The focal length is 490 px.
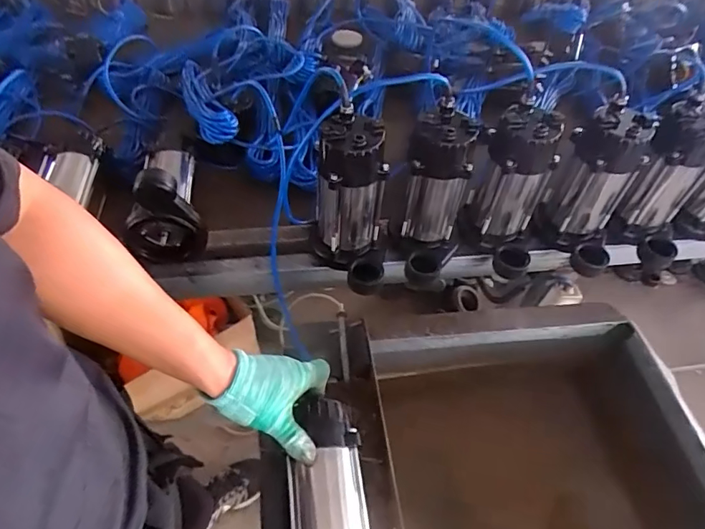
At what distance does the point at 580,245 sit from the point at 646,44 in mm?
661

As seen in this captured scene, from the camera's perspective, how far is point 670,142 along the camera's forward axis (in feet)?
2.429

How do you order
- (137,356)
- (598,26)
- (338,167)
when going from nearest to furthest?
(137,356) → (338,167) → (598,26)

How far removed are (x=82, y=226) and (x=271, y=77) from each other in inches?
29.26

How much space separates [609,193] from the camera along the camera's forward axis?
2.541 feet

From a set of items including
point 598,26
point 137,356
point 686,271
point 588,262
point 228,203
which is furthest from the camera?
point 686,271

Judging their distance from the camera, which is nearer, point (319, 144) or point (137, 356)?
point (137, 356)

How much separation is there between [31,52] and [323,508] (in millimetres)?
1084

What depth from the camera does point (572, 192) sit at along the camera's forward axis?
80.2 cm

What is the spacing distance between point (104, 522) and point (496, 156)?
2.113 ft

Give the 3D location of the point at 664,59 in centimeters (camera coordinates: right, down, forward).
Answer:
(66.1, -43.5, 104.1)

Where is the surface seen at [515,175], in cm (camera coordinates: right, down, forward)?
(23.9, -13.0, 72.0)

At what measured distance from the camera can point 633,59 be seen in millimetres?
1142

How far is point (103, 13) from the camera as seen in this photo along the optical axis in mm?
1220

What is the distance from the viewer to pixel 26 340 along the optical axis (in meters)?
0.290

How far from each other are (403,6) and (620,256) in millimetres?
771

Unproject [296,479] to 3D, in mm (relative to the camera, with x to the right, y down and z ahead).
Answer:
(-60, 230, 524)

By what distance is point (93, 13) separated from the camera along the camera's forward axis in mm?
1228

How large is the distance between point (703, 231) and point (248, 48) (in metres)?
0.967

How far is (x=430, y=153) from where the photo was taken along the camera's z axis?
0.678 metres

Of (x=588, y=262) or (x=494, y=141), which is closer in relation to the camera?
(x=494, y=141)

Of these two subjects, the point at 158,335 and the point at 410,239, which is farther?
the point at 410,239

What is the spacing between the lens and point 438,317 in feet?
2.498
